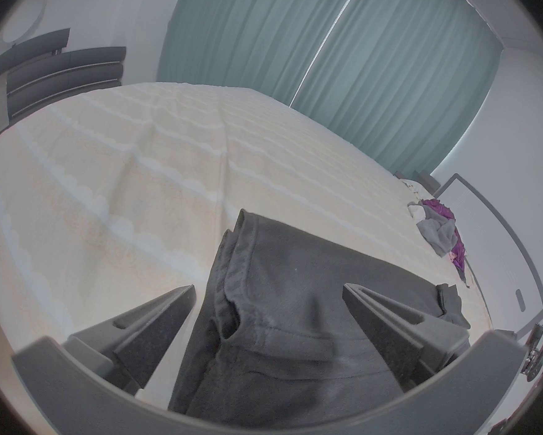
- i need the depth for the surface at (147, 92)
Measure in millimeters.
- approx. 268 mm
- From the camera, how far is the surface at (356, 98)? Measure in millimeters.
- approx. 1096 mm
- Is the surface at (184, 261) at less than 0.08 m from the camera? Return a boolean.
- false
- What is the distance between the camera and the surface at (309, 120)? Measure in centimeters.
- approx. 93.9 cm
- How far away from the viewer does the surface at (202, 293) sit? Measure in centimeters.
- approx. 9.5 cm
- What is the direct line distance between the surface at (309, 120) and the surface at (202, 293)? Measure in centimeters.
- approx. 112.7 cm
